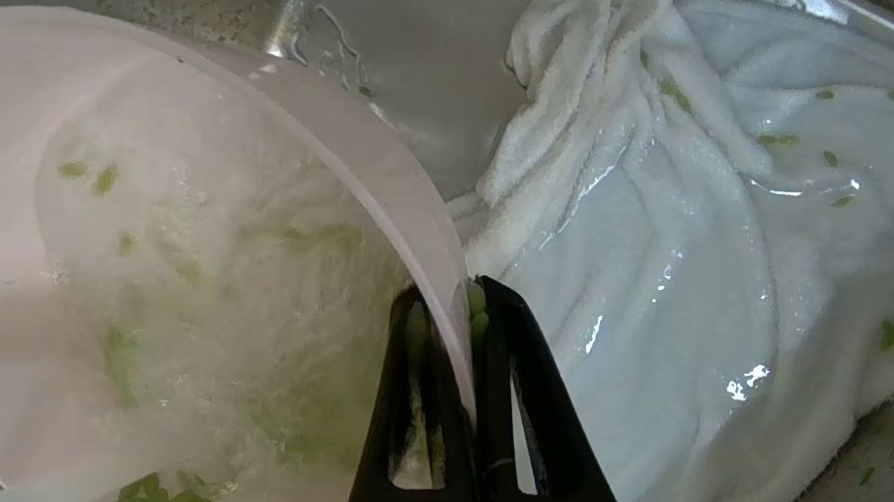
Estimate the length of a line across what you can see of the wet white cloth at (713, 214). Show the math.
Actual span ~ 25.1 cm
Edges: (520, 17), (891, 395)
Span in the image = sqrt((891 - 520)**2 + (395 - 17)**2) = 530 px
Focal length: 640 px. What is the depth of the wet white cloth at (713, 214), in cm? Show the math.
Depth = focal length * actual span / span in the image = 640 * 25.1 / 530 = 30.3 cm
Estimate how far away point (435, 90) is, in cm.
36.4
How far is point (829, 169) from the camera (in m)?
0.28
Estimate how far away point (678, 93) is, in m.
0.30
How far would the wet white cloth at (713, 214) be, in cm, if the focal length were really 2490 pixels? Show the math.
Depth = focal length * actual span / span in the image = 2490 * 25.1 / 530 = 117.9 cm
